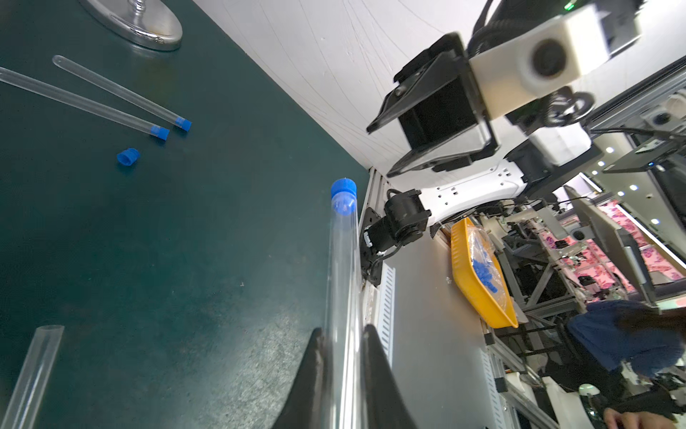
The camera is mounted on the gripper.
What is the distance between the camera and the point at 439,201?
Answer: 491 mm.
Find the depth of the point at 328,356.
Answer: 95 mm.
So how far away from us is the point at 623,232 in this picture?
Answer: 520 mm.
Check: the point at 310,149 nearer than 380 mm to camera? Return a boolean.
Answer: False
I want to know how far the point at 253,234 is from the camera.
Answer: 376 mm.
Tell me the distance from the viewpoint to the point at 138,166.
Answer: 315 mm.
How far is the point at 585,166 from me, looking through this camera?
Answer: 416 mm.
